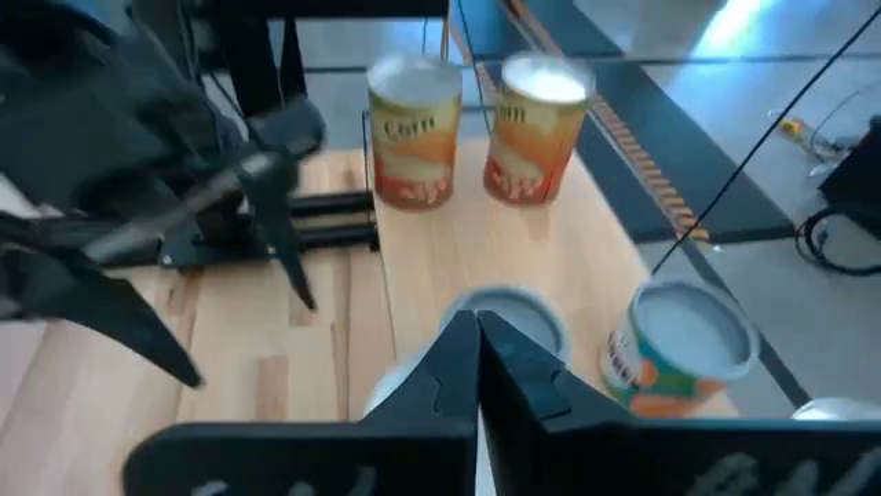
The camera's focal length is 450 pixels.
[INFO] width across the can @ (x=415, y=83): 5.9 centimeters.
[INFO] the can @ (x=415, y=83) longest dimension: 10.9 centimeters.
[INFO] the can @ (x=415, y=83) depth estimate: 29.8 centimeters.
